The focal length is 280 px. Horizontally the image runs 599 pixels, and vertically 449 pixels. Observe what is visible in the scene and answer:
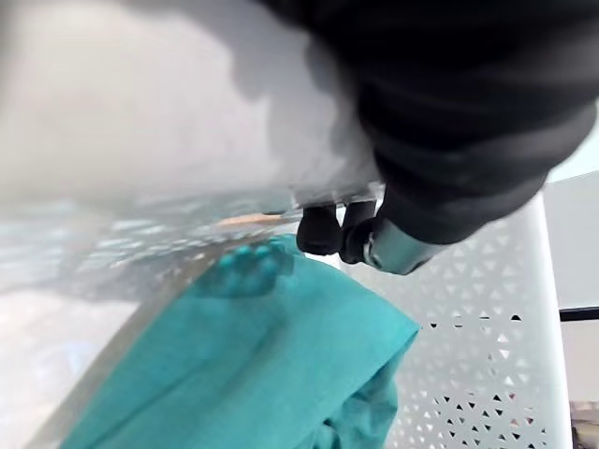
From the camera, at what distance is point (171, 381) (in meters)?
0.13

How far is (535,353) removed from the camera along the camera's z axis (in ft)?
0.52

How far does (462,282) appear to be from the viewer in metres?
0.18

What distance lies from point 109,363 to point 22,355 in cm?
3.3

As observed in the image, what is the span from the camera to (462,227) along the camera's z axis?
6.3 centimetres

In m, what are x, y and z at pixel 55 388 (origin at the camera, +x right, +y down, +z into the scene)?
(-0.110, 0.068, 0.122)

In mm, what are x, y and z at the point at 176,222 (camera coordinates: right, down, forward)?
(-37, -3, 80)

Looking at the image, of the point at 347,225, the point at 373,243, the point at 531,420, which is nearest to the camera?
the point at 373,243

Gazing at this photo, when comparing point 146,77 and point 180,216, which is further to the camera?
point 180,216

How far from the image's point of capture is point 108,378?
121 mm

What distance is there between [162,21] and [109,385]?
0.458 ft

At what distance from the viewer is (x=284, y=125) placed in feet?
0.18

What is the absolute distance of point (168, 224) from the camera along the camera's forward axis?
82 mm

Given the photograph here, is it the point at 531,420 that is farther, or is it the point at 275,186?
the point at 531,420

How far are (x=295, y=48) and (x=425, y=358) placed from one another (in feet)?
0.70

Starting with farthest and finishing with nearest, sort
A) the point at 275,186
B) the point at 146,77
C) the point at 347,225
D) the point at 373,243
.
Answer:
the point at 347,225, the point at 373,243, the point at 275,186, the point at 146,77

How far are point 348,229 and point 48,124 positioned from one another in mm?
103

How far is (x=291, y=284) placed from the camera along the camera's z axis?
0.17m

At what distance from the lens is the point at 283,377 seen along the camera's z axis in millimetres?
141

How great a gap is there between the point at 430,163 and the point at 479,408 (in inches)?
7.89

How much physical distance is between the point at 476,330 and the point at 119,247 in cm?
19.7

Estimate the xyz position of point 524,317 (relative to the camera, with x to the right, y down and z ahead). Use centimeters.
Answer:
(12.3, 4.8, 15.9)
